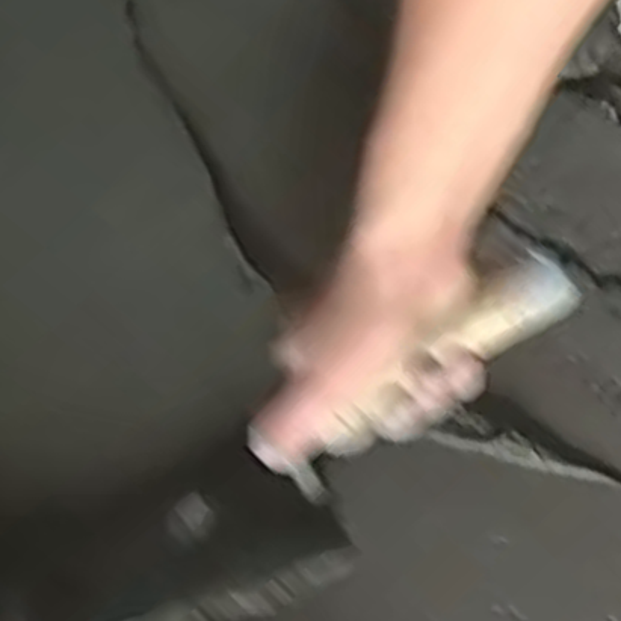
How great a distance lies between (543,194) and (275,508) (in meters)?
0.250

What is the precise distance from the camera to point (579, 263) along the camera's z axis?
661 millimetres

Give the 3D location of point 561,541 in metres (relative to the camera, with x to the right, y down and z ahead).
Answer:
(0.137, 0.127, 0.595)

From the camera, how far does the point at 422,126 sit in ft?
1.536

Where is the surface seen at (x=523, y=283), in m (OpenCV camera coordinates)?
(0.102, -0.013, 0.533)

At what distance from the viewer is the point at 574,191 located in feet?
2.212

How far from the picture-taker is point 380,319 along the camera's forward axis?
0.511m

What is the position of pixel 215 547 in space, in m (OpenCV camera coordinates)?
(-0.049, 0.124, 0.590)

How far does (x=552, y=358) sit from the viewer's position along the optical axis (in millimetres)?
644

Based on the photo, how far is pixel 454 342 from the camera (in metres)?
0.540

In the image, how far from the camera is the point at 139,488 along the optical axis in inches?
25.11

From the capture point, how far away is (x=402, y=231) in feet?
1.615

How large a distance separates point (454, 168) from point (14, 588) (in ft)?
1.050

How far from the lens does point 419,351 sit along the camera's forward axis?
53.6cm
